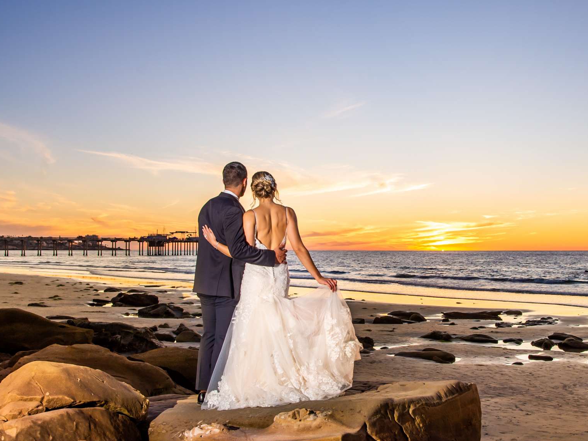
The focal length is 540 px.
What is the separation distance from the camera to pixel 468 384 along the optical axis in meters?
4.73

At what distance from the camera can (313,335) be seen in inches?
210

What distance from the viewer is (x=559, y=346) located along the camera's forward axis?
1267 centimetres

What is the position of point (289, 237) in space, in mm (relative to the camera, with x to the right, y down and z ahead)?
(-44, 186, 5620)

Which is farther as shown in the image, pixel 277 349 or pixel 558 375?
pixel 558 375

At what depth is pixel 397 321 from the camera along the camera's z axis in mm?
17644

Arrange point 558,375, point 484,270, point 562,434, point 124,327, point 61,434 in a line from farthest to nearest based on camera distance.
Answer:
1. point 484,270
2. point 124,327
3. point 558,375
4. point 562,434
5. point 61,434

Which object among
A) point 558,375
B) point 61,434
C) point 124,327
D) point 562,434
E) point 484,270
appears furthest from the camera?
point 484,270

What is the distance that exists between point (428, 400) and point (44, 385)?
3119mm

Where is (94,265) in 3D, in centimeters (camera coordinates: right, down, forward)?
(-2439, 564, 6742)

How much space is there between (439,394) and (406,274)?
51162mm

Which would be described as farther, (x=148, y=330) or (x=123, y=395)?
(x=148, y=330)

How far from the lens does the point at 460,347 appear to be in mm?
12813

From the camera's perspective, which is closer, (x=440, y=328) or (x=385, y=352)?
(x=385, y=352)

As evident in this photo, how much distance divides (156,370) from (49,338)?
352 cm

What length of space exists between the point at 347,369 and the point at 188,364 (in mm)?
4086

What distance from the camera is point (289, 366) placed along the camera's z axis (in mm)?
5108

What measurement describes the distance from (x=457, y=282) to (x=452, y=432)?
127 ft

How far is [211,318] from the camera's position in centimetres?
604

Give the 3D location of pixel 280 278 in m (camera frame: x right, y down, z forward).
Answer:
(-0.13, 0.61, 5.51)

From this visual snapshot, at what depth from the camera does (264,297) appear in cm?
539

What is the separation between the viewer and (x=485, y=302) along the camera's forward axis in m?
25.6

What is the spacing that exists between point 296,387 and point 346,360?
59cm
